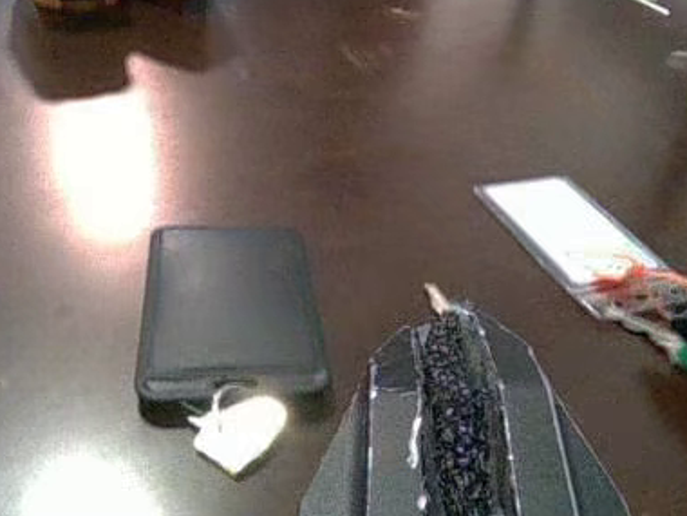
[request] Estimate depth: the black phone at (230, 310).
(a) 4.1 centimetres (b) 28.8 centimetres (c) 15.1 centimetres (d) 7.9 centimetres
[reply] (b) 28.8 centimetres
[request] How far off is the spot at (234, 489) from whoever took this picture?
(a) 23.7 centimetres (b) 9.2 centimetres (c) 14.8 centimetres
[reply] (a) 23.7 centimetres
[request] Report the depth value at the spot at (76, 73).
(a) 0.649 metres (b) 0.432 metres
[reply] (b) 0.432 metres
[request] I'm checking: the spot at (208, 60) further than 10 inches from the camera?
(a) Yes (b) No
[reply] (a) Yes
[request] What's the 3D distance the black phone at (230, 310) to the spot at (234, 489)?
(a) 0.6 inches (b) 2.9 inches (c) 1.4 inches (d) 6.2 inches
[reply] (b) 2.9 inches
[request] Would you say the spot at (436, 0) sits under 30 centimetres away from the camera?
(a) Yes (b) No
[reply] (b) No
